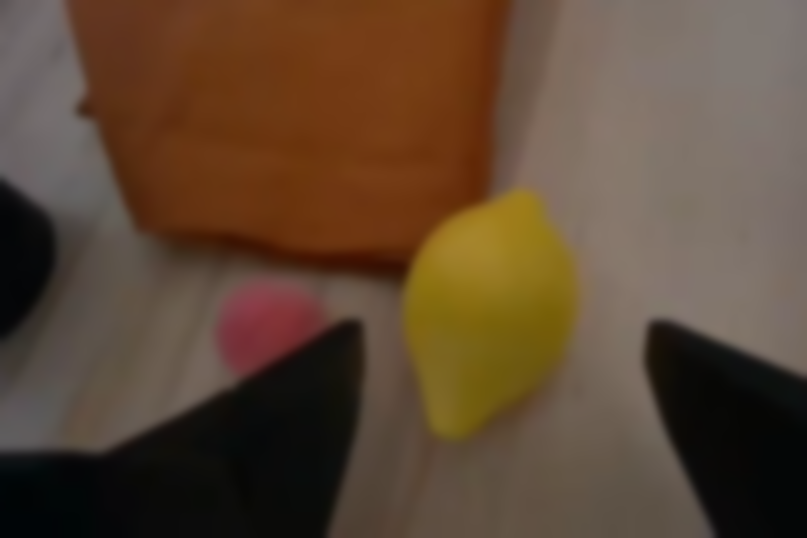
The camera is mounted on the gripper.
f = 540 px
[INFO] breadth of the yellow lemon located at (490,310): 4 cm
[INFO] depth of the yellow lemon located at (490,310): 12 cm
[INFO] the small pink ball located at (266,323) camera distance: 14 cm
